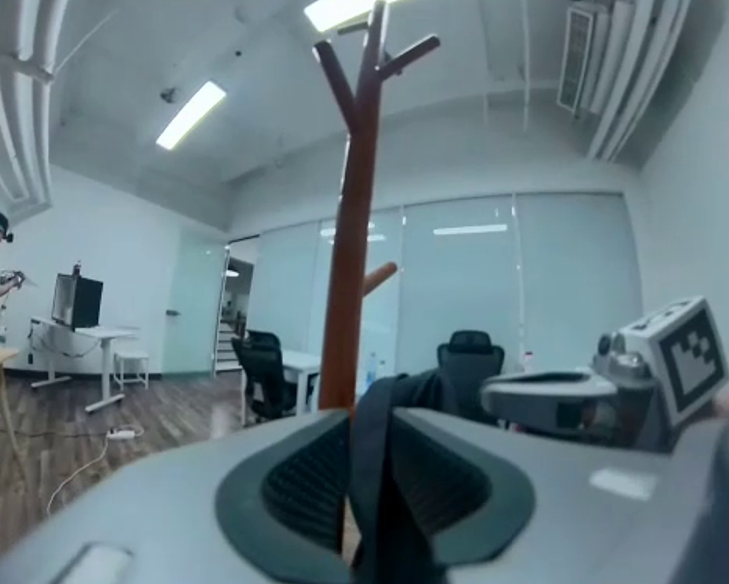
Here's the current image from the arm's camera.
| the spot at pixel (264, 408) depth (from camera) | 1.79 m |
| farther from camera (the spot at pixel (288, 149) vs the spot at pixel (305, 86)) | the spot at pixel (288, 149) |
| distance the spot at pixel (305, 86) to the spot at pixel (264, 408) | 3.22 m |
